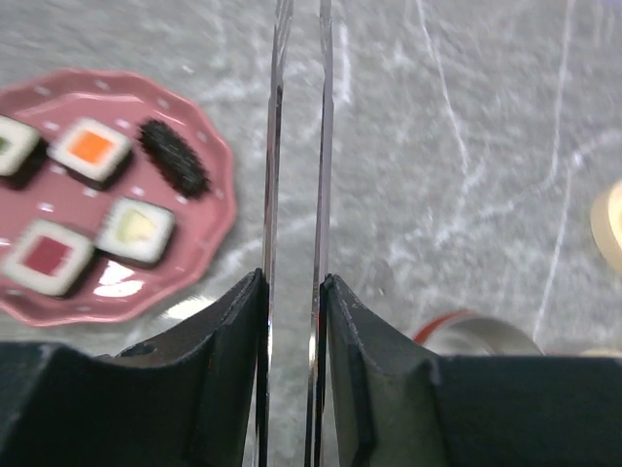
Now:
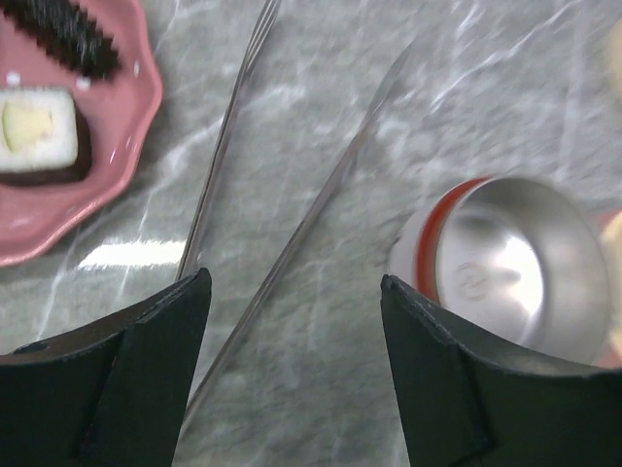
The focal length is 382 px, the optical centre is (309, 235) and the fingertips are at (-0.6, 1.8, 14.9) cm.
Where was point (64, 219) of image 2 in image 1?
[150, 294]
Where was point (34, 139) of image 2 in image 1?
[137, 239]
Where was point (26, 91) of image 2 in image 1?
[145, 204]
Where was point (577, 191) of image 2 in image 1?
[556, 329]
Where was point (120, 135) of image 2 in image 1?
[199, 239]
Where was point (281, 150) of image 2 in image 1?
[311, 264]
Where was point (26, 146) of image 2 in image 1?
[131, 242]
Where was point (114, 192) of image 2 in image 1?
[188, 279]
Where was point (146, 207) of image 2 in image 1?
[204, 292]
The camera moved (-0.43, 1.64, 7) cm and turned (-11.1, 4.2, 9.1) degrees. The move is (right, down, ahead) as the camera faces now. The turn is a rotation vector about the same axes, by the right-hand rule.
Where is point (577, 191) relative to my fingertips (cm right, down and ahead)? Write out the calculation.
Match in image 1: (556, 329)
Lens distortion: small
Without the rotation = (556, 329) rotated by (11.1, -4.2, -9.1) degrees = (519, 216)
Shift in x = 519 - 577 = -58 px
Pixels from centre = 519 - 309 = 210 px
Depth = (focal length * move right - pixels from centre * move ahead) / shift = (382 * (-0.43) - 210 * 7) / (-58) = (-164.26 - 1470) / (-58) = -1634.26 / (-58) = 28.2 cm
Right of the camera ~ 20.1 cm
Down from the camera ~ -3.3 cm
Offset = (right, down, depth) - fingertips = (20.1, -3.3, 28.2) - (-0.6, 1.8, 14.9) = (20.7, -5.1, 13.3) cm
Between the fingers? no
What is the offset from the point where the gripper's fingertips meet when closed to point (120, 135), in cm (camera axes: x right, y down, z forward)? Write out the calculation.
Match in image 1: (199, 239)
Lens distortion: small
Without the rotation = (199, 239) rotated by (11.1, -4.2, -9.1) degrees = (163, 184)
Shift in y = 184 - 135 = 49 px
Pixels from centre = 184 - 235 = -51 px
Depth = (focal length * move down - pixels from centre * move ahead) / shift = (382 * 1.64 - (-51) * 7) / 49 = (626.48 - (-357)) / 49 = 983.48 / 49 = 20.1 cm
Right of the camera = (x - centre x) * depth / focal length = (120 - 309) * 20.1 / 382 = -9.9 cm
Down from the camera = (y - centre y) * depth / focal length = (135 - 235) * 20.1 / 382 = -5.3 cm
Offset = (right, down, depth) - fingertips = (-9.9, -5.3, 20.1) - (-0.6, 1.8, 14.9) = (-9.3, -7.1, 5.2) cm
Between the fingers? no
